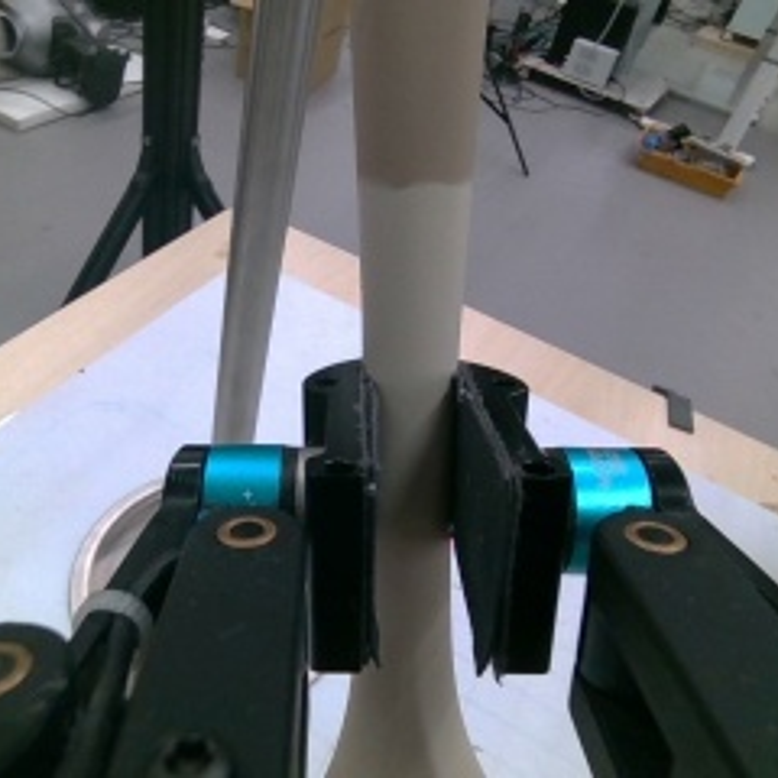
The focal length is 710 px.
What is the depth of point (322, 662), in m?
0.081
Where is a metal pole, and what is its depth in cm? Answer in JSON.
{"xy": [277, 124], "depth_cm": 20.2}
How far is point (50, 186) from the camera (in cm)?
181.2
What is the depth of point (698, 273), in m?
2.163
